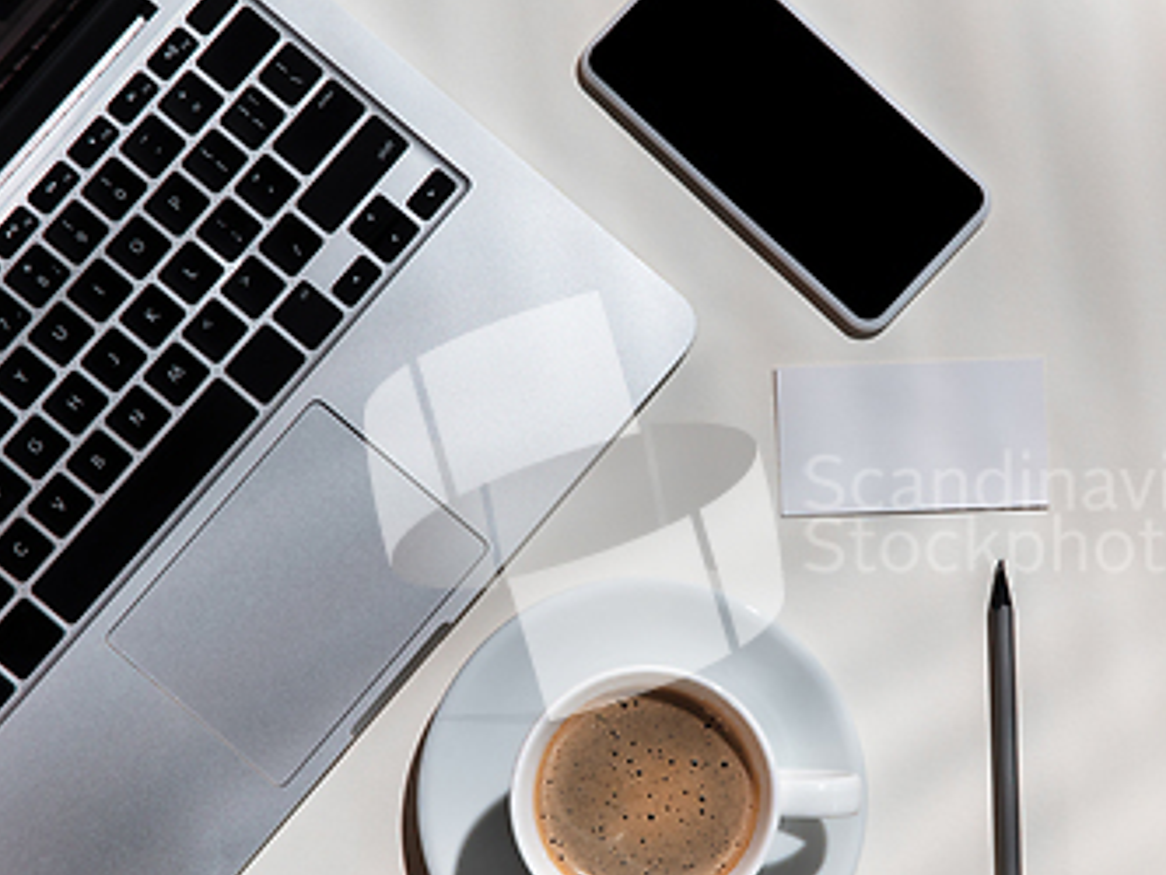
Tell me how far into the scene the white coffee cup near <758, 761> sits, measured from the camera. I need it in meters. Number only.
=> 0.525
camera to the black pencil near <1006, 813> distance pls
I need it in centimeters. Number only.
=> 56.4
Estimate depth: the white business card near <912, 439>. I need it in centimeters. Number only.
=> 57.3
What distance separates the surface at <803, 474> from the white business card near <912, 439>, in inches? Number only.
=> 1.5
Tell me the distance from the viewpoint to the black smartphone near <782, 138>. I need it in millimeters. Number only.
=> 569
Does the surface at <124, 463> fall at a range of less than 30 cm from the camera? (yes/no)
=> no
